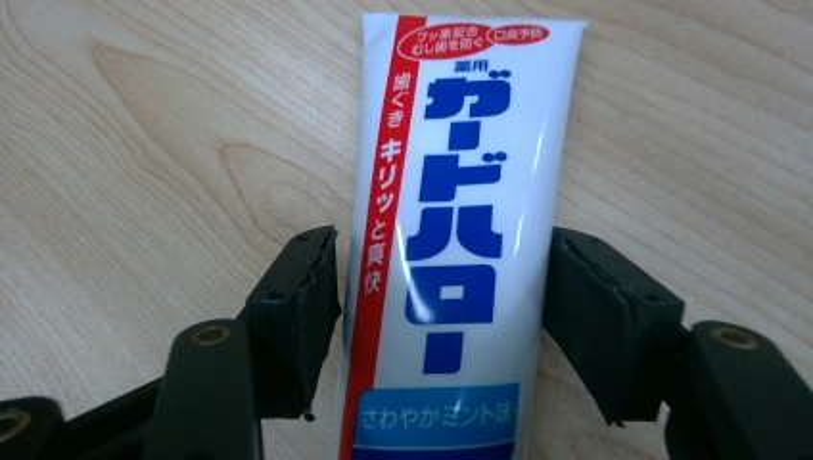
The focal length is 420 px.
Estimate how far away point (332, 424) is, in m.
0.111
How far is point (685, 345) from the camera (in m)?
0.065
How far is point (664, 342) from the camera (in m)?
0.065
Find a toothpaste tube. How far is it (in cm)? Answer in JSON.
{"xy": [470, 75], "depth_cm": 10.3}
